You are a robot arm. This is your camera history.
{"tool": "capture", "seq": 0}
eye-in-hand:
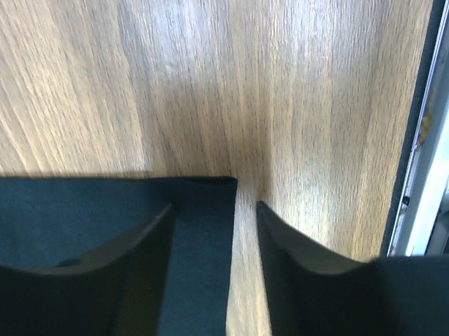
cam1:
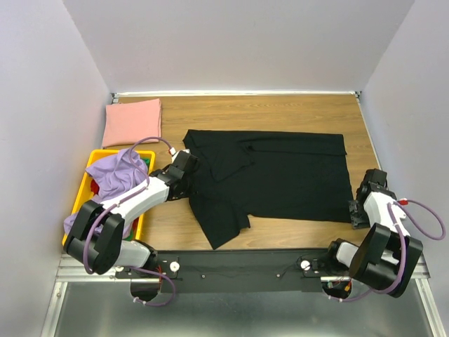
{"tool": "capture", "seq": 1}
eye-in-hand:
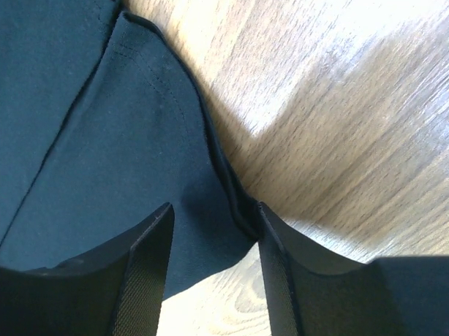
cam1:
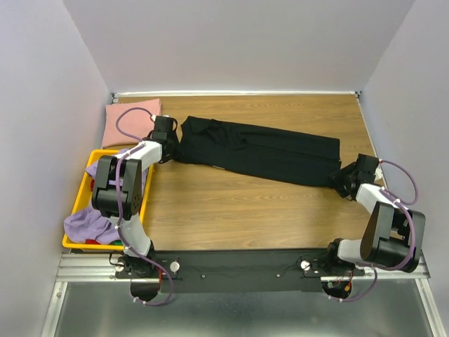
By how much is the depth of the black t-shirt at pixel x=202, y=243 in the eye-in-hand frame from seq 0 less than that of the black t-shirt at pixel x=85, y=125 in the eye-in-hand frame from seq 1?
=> 4 centimetres
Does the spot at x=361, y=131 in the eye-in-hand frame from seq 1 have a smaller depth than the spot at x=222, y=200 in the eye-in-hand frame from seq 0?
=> yes
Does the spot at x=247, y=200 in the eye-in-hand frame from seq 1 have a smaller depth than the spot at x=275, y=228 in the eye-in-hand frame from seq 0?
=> no
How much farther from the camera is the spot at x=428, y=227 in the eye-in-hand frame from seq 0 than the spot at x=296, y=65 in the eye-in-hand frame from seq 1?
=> 3 centimetres
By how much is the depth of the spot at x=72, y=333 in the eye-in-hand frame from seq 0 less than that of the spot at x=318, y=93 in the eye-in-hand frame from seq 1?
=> 6 centimetres
